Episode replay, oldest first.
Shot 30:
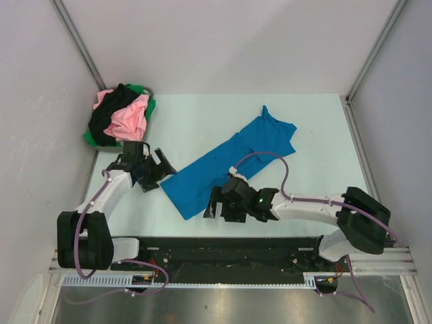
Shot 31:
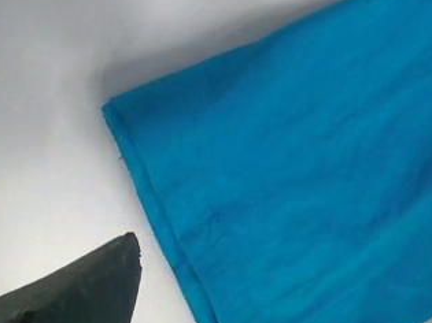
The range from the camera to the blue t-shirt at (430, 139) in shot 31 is 23.5 cm.
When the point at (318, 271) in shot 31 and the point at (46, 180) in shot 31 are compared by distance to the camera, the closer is the point at (46, 180) in shot 31.
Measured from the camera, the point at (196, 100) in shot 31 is 18.6 cm away.
